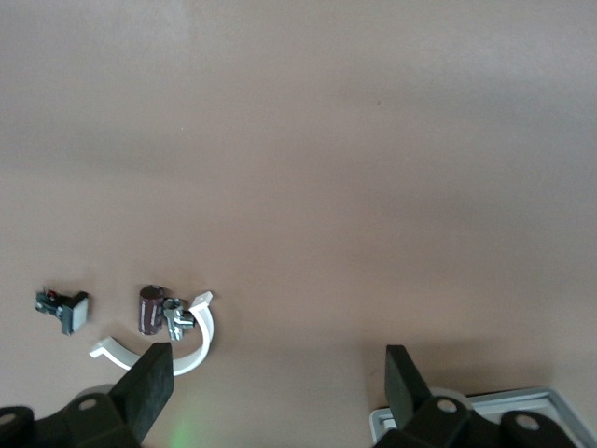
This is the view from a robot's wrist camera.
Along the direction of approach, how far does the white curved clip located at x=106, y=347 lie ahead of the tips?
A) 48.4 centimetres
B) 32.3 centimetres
B
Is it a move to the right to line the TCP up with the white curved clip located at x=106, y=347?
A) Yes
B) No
B
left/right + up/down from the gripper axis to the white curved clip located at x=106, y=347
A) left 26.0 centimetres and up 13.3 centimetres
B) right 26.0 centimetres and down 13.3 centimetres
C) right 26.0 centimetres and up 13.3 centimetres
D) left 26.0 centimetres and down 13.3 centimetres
D
